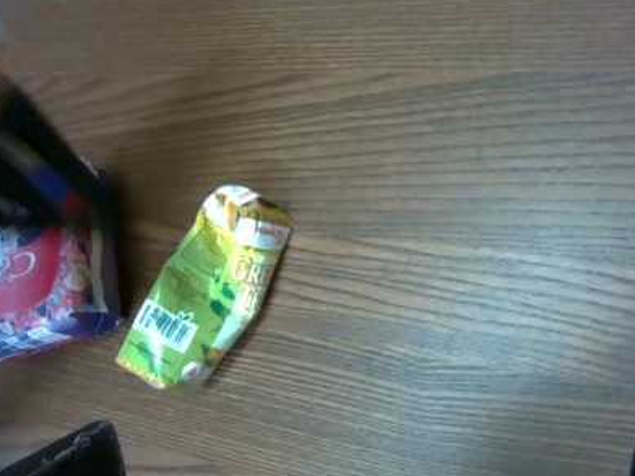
Which way should I jog the tool to line it up with the pale green packet, left or right?
=> Left.
What's the along-axis gap between the gripper tips and the pale green packet in inches? Write numbers in words.
=> Nine inches.
